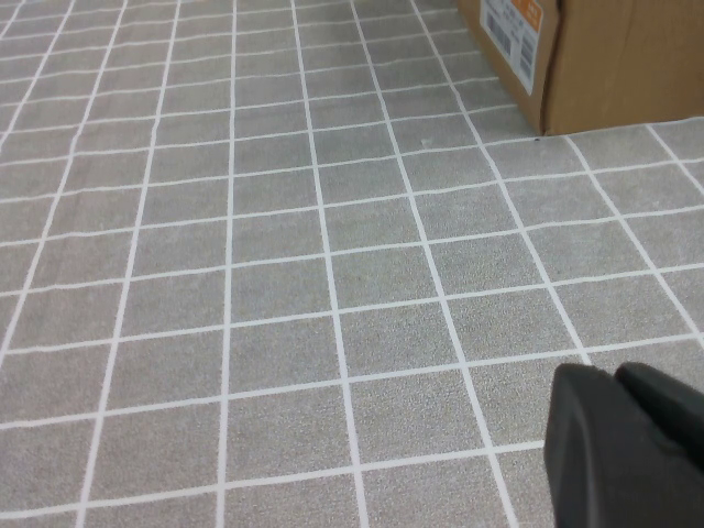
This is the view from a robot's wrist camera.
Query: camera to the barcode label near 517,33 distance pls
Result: roughly 38.3 centimeters
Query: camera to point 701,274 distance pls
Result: roughly 29.8 centimeters
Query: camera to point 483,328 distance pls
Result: roughly 28.2 centimeters
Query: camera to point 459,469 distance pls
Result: roughly 23.5 centimeters
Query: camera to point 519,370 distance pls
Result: roughly 26.5 centimeters
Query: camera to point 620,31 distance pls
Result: roughly 34.4 centimeters
